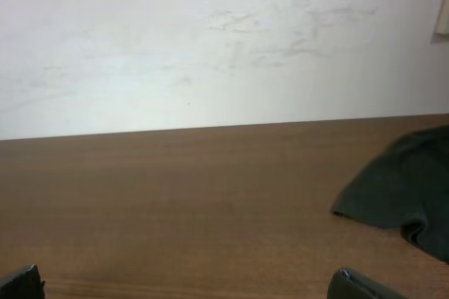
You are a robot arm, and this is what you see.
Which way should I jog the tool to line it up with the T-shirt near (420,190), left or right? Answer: right
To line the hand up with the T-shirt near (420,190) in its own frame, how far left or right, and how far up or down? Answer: right 291 mm; down 110 mm
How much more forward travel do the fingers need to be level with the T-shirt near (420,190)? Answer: 263 mm
